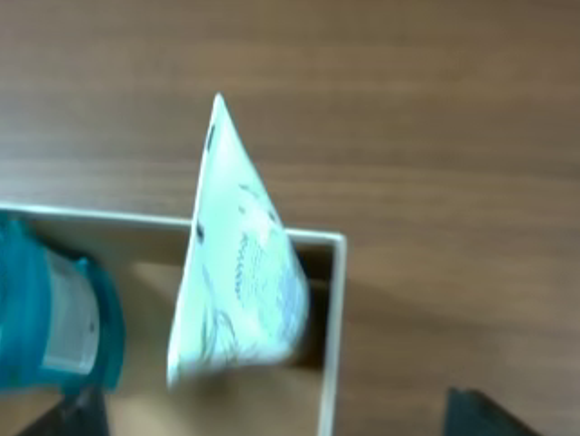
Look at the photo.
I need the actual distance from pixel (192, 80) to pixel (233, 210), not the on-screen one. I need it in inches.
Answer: 10.5 in
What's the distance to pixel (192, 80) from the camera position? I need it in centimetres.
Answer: 41.3 cm
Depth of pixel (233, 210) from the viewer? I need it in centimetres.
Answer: 17.0 cm
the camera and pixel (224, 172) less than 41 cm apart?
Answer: yes
